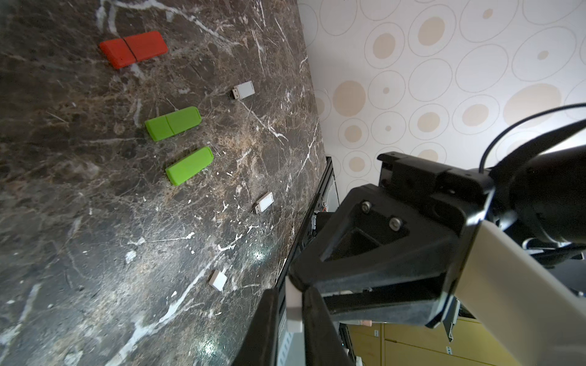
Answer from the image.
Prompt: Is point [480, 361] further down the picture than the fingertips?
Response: Yes.

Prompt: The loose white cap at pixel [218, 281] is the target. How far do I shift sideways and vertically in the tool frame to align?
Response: The in-plane displacement from the gripper axis to the loose white cap at pixel [218, 281] amounts to 8.4 cm to the left and 11.8 cm down.

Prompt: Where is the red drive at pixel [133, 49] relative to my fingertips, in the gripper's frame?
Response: Measured from the fingertips in gripper coordinates, the red drive at pixel [133, 49] lies 13.0 cm to the left, 10.4 cm up and 13.6 cm forward.

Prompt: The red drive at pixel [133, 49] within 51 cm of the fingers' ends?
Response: yes

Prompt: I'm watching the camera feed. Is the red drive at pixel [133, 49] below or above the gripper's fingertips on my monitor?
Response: The red drive at pixel [133, 49] appears above the gripper's fingertips in the image.

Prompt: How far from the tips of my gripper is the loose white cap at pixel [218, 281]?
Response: The distance from the fingertips to the loose white cap at pixel [218, 281] is 17.9 cm.

